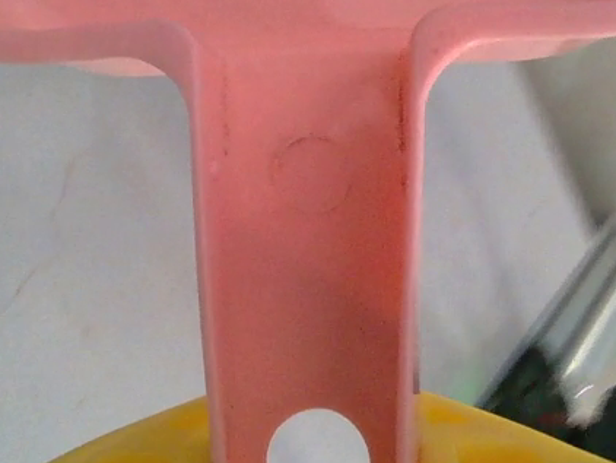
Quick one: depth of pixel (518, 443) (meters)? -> 0.076
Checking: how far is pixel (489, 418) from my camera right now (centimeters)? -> 8.2
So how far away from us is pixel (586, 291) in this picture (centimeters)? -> 54.0
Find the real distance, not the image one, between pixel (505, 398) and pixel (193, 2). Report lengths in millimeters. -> 403
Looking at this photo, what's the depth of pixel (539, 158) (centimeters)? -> 53.0
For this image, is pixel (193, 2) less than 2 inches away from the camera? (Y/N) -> N.
